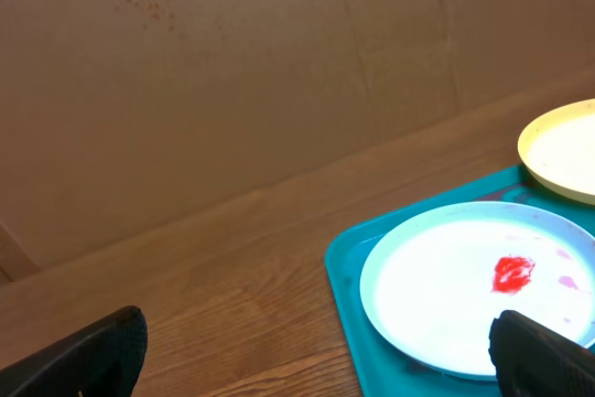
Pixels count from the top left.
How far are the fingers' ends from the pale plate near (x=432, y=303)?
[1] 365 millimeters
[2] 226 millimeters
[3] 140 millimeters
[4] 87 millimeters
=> 2
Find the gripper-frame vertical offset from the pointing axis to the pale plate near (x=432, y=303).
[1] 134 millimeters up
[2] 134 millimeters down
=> 2
